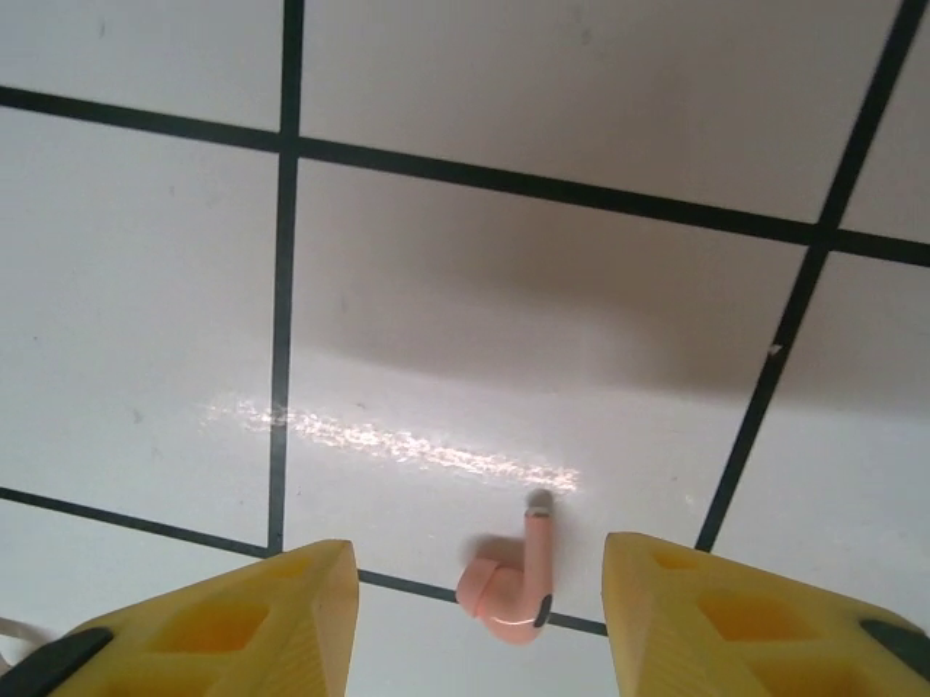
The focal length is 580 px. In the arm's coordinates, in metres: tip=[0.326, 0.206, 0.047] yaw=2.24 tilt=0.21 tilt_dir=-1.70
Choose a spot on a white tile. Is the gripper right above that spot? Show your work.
White tile: at (137, 260)
Spot straight below the gripper: (498, 459)
Offset right in the picture: about -0.077 m
Offset up in the picture: about 0.044 m
Picture right, in the arm's axes = (cos(yaw), sin(yaw)) = (cos(2.24), sin(2.24)) = (-0.620, 0.784)
Picture up, in the arm's axes = (-sin(yaw), cos(yaw)) = (-0.784, -0.620)
Move = offset right * picture right + offset up * picture up = -0.077 * (-0.620, 0.784) + 0.044 * (-0.784, -0.620) = (0.013, -0.088) m
Target = tip + move = (0.326, 0.206) + (0.013, -0.088) = (0.339, 0.118) m
Length of the move = sqrt(0.013^2 + (-0.088)^2) = 0.089 m
Lined up (within 0.02 m)? 0.089 >= 0.02, so no
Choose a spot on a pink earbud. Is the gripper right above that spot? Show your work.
Pink earbud: at (512, 601)
Spot straight below the gripper: (498, 459)
Offset right in the picture: about 0.004 m
Offset up in the picture: about -0.032 m
Picture right, in the arm's axes = (cos(yaw), sin(yaw)) = (cos(2.24), sin(2.24)) = (-0.620, 0.784)
Picture up, in the arm's axes = (-sin(yaw), cos(yaw)) = (-0.784, -0.620)
Move = offset right * picture right + offset up * picture up = 0.004 * (-0.620, 0.784) + (-0.032) * (-0.784, -0.620) = (0.023, 0.023) m
Target = tip + move = (0.326, 0.206) + (0.023, 0.023) = (0.349, 0.229) m
Length of the move = sqrt(0.023^2 + 0.023^2) = 0.033 m
Lined up (within 0.02 m)? 0.033 >= 0.02, so no
